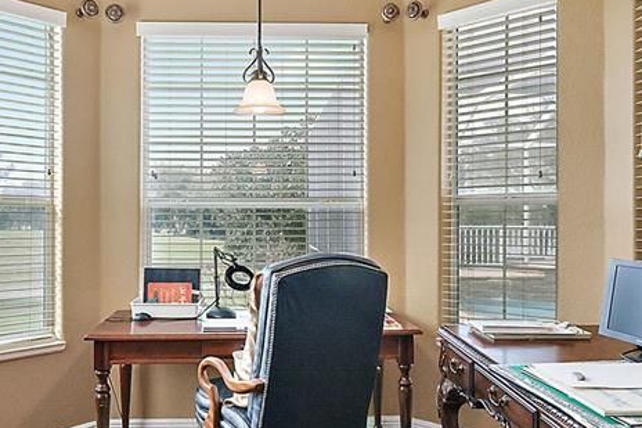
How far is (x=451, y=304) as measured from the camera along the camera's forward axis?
354cm

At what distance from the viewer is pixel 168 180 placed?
3626 mm

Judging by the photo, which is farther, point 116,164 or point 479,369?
point 116,164

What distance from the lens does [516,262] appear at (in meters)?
3.33

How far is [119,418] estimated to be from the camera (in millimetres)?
3528

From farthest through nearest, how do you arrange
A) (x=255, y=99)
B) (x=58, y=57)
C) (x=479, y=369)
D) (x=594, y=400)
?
(x=58, y=57) → (x=255, y=99) → (x=479, y=369) → (x=594, y=400)

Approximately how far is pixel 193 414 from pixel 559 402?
8.01 ft

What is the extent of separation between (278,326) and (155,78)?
1922mm

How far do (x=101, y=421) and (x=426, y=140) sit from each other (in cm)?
214

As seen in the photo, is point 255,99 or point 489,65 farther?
point 489,65

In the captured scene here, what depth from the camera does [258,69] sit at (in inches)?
115

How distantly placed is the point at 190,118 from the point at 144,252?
0.78 meters

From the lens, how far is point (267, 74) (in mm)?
2976

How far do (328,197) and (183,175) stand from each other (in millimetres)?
809

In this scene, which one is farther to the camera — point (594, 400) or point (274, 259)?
point (274, 259)

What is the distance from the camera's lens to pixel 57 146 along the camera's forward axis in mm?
3378

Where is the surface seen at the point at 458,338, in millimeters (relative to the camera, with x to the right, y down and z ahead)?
(515, 475, 2558)

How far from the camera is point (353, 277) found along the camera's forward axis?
236 centimetres

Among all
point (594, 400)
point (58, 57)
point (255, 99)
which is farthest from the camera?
point (58, 57)

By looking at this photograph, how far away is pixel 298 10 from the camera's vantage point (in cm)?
367

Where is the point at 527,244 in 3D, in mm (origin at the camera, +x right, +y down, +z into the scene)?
(988, 152, 3297)

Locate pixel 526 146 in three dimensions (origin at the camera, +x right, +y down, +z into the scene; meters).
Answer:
(0.97, -0.32, 3.29)

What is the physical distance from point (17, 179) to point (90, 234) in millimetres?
476
